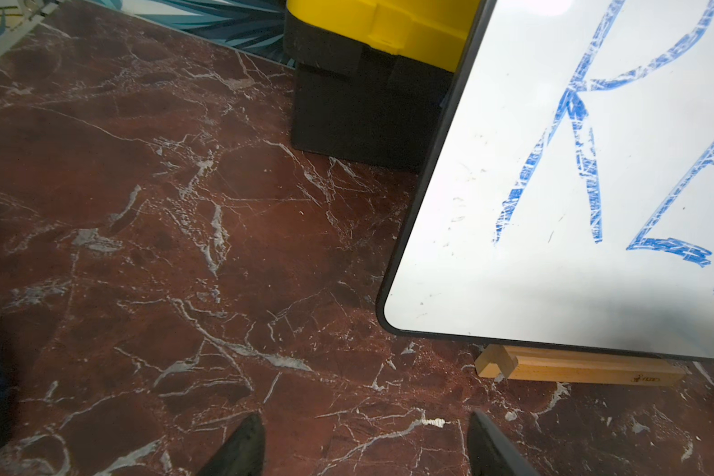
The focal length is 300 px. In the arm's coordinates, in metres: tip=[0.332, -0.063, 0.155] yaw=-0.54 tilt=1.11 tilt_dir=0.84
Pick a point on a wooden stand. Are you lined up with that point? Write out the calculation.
Wooden stand: pixel (523, 363)
Spot straight below the gripper: (291, 452)
Offset right in the image ≈ 0.154 m
Offset up in the image ≈ 0.053 m
Image right, in the arm's axes = (cos(yaw), sin(yaw)) = (cos(-0.54), sin(-0.54)) = (0.858, -0.514)
Image up, in the arm's axes = (-sin(yaw), cos(yaw)) = (0.514, 0.858)
Move = offset right × image right + offset up × image up = 0.154 × (0.858, -0.514) + 0.053 × (0.514, 0.858) = (0.159, -0.034) m
Target = tip + move = (0.332, -0.063) + (0.159, -0.034) = (0.491, -0.097) m
Length of the move = √(0.159² + (-0.034)²) = 0.163 m
Lined up (within 0.02 m)? 0.163 ≥ 0.02, so no
